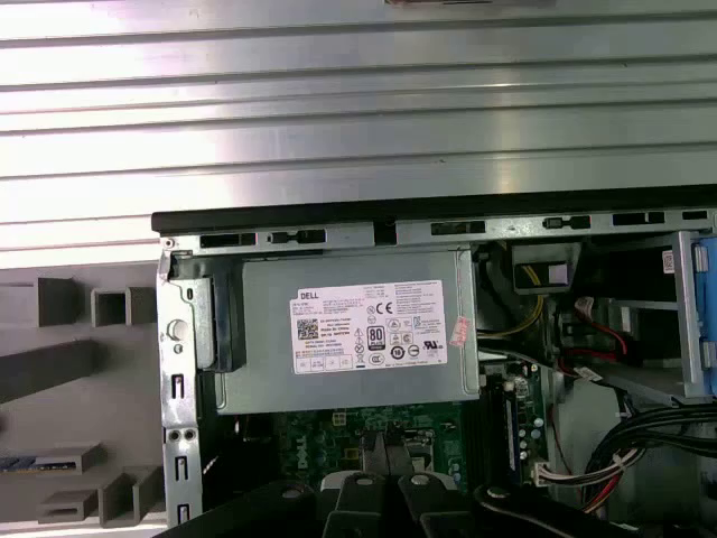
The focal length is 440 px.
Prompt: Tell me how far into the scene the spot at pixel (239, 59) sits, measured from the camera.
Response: 27.5cm.

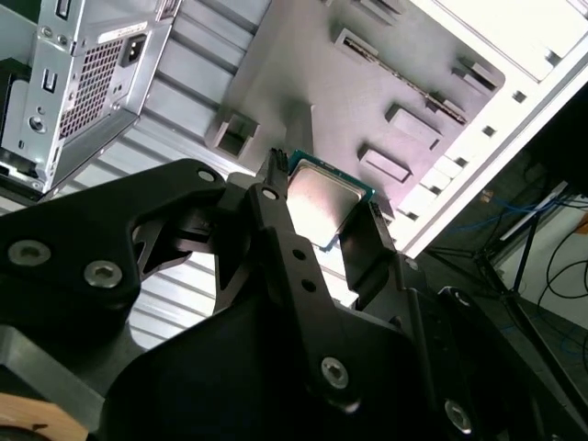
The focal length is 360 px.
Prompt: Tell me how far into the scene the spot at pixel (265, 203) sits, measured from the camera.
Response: 10.5cm.

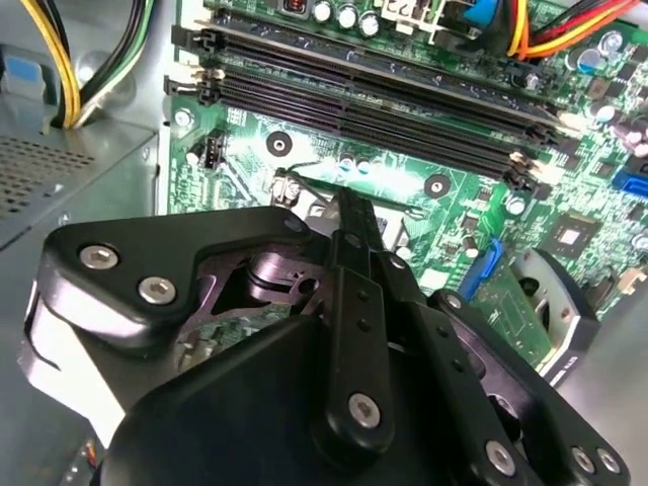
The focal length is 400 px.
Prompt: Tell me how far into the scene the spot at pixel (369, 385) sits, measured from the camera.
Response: 6.9cm.

